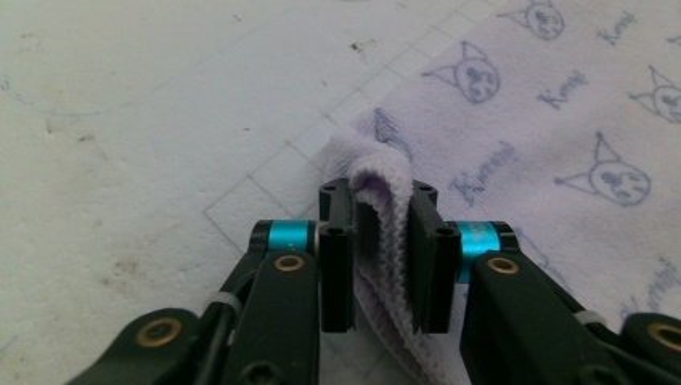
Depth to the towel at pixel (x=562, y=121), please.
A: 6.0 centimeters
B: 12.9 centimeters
B: 12.9 centimeters
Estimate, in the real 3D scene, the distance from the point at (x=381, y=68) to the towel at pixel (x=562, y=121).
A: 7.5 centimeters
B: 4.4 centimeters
A: 7.5 centimeters
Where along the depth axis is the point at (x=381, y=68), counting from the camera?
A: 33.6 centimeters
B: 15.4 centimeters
B: 15.4 centimeters
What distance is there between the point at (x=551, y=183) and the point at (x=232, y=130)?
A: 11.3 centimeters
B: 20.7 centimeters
A: 11.3 centimeters
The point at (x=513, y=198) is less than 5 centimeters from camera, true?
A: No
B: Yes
A: No
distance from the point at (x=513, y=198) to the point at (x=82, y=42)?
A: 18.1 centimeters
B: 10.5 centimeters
A: 18.1 centimeters
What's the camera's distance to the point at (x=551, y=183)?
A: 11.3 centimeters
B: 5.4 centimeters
A: 11.3 centimeters
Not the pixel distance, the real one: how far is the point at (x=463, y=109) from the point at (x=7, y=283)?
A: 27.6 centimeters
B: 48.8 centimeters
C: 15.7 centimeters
C: 15.7 centimeters
